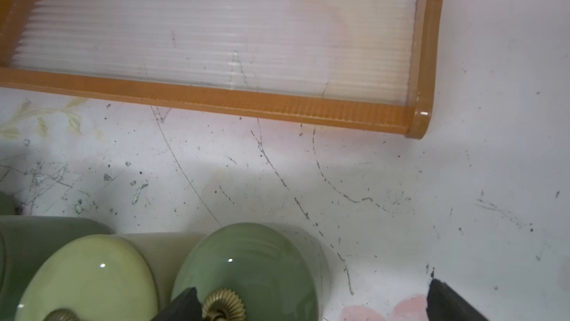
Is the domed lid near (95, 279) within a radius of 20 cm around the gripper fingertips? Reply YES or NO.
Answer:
YES
